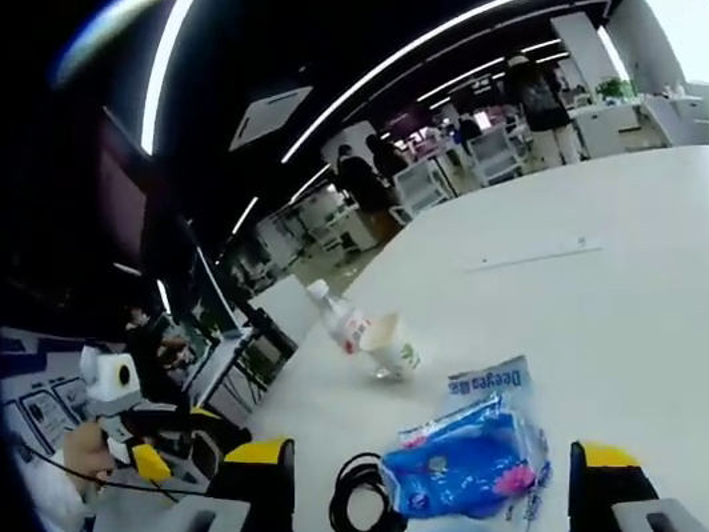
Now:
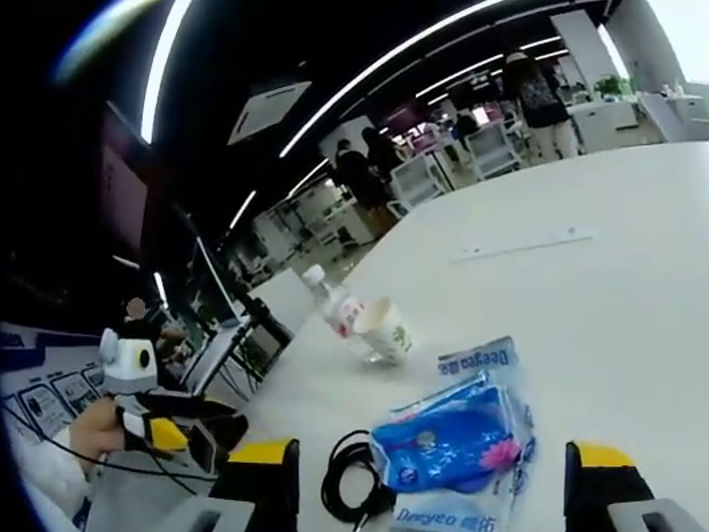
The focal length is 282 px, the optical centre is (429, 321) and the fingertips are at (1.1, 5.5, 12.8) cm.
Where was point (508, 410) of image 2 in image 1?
[523, 436]
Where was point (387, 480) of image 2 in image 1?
[397, 506]
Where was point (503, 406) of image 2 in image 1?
[517, 431]
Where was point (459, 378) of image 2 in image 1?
[470, 399]
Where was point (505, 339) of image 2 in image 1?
[519, 359]
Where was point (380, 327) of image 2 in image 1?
[387, 345]
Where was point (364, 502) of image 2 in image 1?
[374, 525]
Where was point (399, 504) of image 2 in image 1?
[410, 530]
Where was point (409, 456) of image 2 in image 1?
[420, 481]
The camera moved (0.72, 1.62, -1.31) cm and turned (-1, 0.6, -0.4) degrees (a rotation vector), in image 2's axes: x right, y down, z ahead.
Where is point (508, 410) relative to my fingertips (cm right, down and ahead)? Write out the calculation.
Match in image 1: (523, 436)
Lens distortion: too large to triangulate
Depth by eye ≈ 22.4 cm
Right of the camera ≈ 6.7 cm
Down from the camera ≈ 7.6 cm
From the fingertips = (right, down, depth) - fingertips = (6.7, 7.6, 22.4) - (1.1, 5.5, 12.8) = (5.6, 2.1, 9.6) cm
Is that point where the fingertips would close? no
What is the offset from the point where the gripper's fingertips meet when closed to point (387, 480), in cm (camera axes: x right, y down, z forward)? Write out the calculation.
Match in image 1: (397, 506)
Lens distortion: too large to triangulate
Depth by eye ≈ 23.6 cm
Right of the camera ≈ -4.1 cm
Down from the camera ≈ 15.2 cm
From the fingertips = (right, down, depth) - fingertips = (-4.1, 15.2, 23.6) - (1.1, 5.5, 12.8) = (-5.2, 9.7, 10.8) cm
Is that point where the fingertips would close? no
